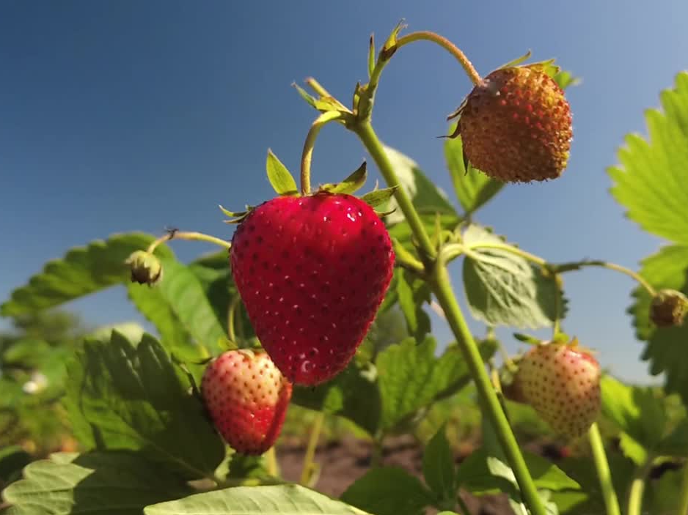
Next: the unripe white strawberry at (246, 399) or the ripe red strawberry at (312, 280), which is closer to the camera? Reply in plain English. It looks like the ripe red strawberry is nearer.
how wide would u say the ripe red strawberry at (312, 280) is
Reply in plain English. Something like 1.2 inches.
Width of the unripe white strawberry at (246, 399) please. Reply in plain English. I'd estimate 0.9 inches.
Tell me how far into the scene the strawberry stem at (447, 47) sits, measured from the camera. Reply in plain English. 6.5 inches, roughly.
